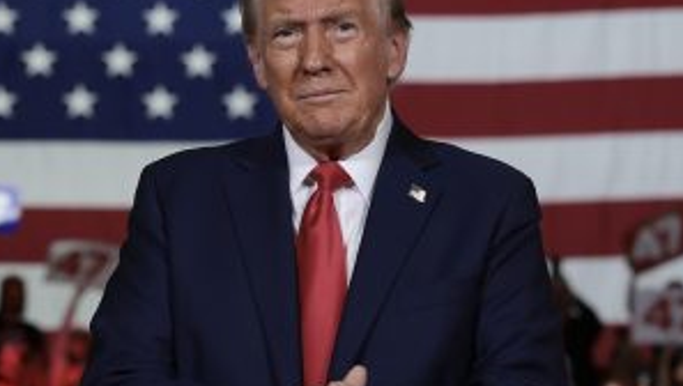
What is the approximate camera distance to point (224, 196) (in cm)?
255

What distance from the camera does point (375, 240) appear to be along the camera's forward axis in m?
2.49

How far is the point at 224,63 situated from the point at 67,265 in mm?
2037

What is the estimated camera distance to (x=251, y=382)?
2.46 meters

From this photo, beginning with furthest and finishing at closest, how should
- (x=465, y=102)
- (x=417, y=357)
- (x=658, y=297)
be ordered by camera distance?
(x=465, y=102)
(x=658, y=297)
(x=417, y=357)

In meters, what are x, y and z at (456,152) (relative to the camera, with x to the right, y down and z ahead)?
(0.10, -0.04, 2.60)

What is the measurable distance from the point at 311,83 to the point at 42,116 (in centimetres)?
1123

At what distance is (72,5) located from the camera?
1361cm

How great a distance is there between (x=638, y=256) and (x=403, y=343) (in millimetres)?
9579

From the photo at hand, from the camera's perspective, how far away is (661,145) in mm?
13023

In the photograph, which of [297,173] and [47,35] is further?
[47,35]

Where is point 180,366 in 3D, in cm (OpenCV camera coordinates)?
(-14, 15, 252)

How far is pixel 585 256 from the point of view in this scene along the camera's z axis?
511 inches

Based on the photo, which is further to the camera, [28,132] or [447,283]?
[28,132]

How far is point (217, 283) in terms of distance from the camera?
2501mm

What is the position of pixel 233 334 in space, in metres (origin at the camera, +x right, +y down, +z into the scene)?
(-0.09, 0.12, 2.47)

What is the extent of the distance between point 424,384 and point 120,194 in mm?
11112

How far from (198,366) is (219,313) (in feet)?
0.17

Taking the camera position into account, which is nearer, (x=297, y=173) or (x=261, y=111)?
(x=297, y=173)

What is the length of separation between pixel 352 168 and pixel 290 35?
138 mm

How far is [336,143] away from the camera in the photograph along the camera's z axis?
2506 millimetres

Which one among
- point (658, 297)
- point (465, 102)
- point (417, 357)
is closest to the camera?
point (417, 357)

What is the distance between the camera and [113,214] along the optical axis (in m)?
13.5
